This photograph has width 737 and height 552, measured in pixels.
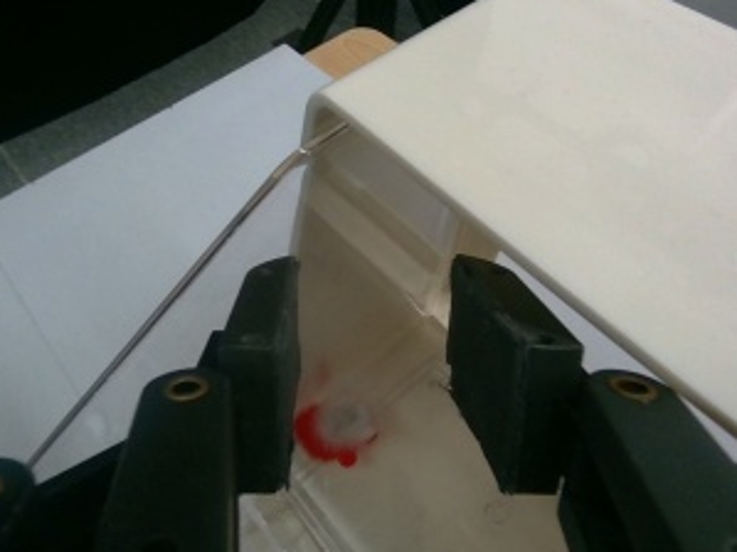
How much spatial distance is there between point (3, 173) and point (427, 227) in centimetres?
134.0

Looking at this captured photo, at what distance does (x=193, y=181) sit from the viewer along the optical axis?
39.5 centimetres

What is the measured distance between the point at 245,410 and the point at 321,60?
476mm

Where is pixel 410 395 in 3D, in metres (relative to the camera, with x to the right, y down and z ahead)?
(0.014, 0.040, 0.183)

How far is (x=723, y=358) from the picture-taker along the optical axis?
6.4cm

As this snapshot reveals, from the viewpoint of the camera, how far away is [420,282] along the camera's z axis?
17.9 centimetres

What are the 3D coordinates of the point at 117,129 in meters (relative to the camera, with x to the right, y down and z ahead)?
(-0.607, -0.355, 1.244)

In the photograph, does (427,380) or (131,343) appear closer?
(427,380)

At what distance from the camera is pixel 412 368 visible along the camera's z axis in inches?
7.39

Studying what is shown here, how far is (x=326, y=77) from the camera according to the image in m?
0.46

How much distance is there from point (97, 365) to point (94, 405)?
0.03 meters

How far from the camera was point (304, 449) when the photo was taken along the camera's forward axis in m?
0.17

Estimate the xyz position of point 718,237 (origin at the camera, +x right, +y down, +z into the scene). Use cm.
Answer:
(4.5, -0.5, 7.3)

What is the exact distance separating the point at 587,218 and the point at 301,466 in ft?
0.42

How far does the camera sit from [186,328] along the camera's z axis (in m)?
0.33

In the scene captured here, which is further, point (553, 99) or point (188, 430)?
point (553, 99)

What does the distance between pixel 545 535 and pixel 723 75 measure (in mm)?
132

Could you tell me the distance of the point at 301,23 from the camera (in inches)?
56.82

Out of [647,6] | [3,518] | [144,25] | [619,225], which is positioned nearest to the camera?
[3,518]

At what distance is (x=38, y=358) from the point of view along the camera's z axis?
0.32 meters

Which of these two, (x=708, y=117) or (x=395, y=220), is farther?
(x=395, y=220)

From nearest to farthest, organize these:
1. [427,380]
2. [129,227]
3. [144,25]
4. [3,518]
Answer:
[3,518]
[427,380]
[129,227]
[144,25]

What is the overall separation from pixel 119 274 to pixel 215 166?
0.11 m
